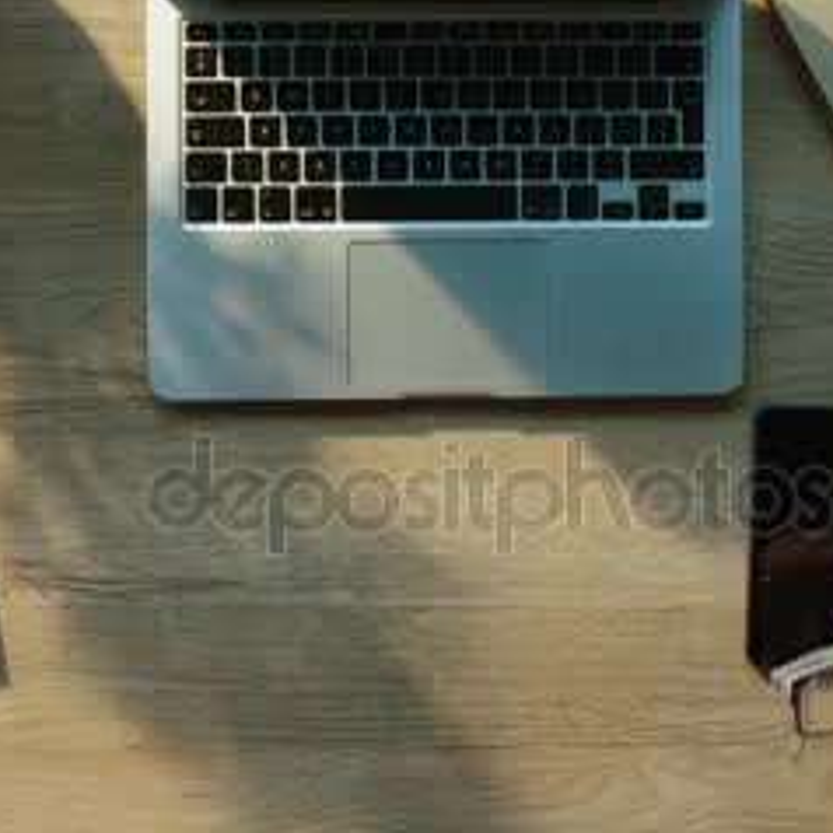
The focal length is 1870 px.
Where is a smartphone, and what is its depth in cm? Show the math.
Pixel: (810, 530)
Edges: (796, 656), (827, 411)
Apparent size = sqrt((827 - 796)^2 + (656 - 411)^2) = 247 px
Physical size: about 13.1 cm
Depth = focal length * physical size / apparent size = 1870 * 13.1 / 247 = 99.2 cm
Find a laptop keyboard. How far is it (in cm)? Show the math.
Pixel: (442, 124)
Edges: (190, 124), (701, 124)
Apparent size = 701 - 190 = 511 px
Physical size: about 26.8 cm
Depth = focal length * physical size / apparent size = 1870 * 26.8 / 511 = 98.1 cm
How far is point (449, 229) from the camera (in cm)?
97.8
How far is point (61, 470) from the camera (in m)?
0.991
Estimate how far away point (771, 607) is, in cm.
98.6
